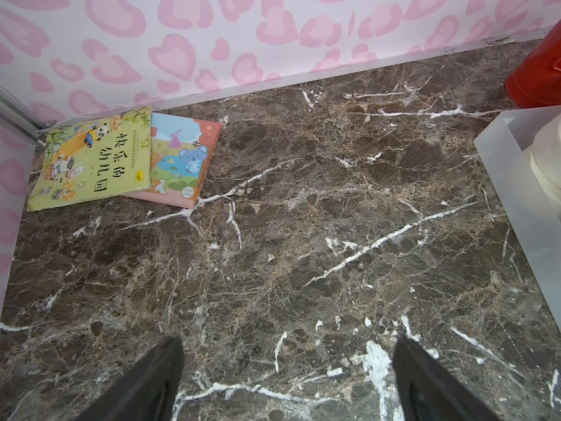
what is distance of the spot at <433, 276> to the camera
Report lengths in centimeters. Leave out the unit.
31.9

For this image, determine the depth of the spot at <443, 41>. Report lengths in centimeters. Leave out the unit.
47.5

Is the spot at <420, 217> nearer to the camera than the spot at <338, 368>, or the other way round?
spot at <338, 368>

